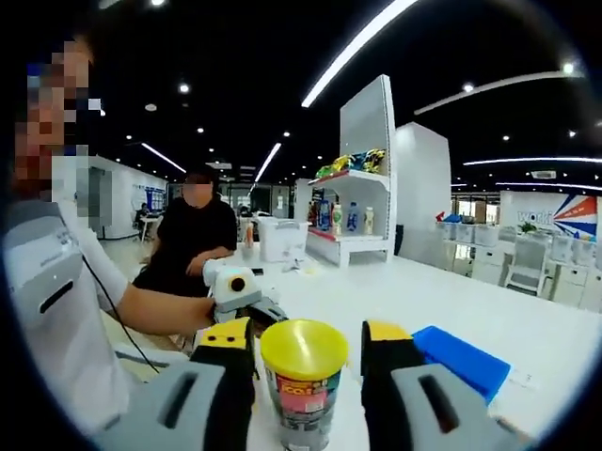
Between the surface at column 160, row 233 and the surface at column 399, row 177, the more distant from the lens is the surface at column 399, row 177.
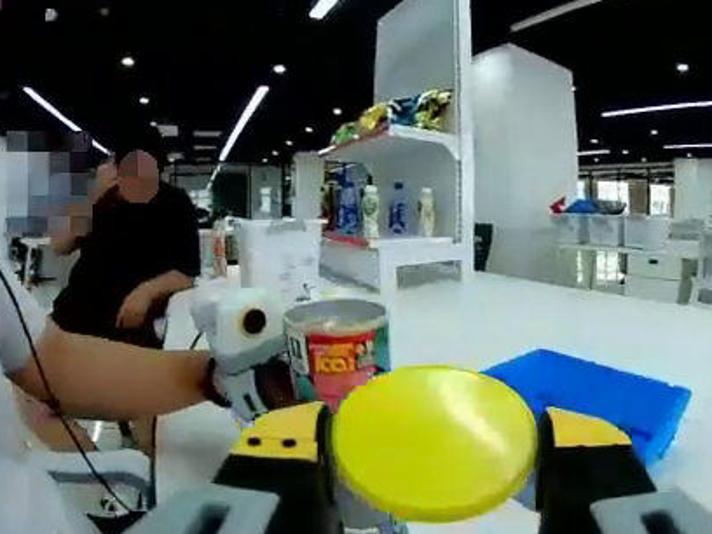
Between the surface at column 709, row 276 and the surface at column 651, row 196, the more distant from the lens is the surface at column 651, row 196.
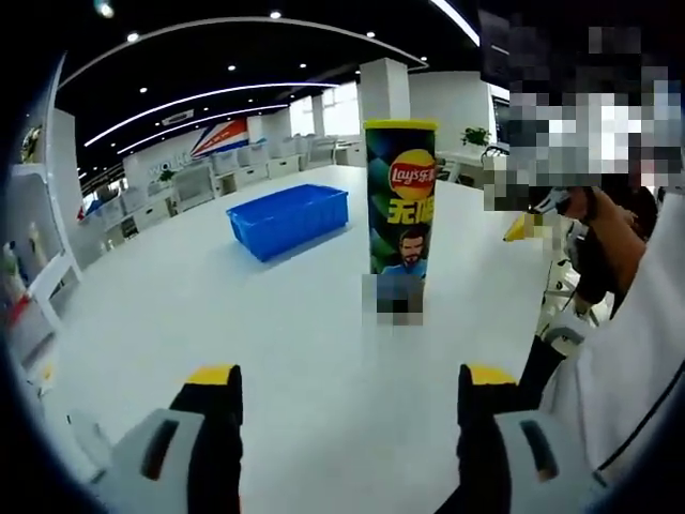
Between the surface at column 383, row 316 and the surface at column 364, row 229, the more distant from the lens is the surface at column 364, row 229.
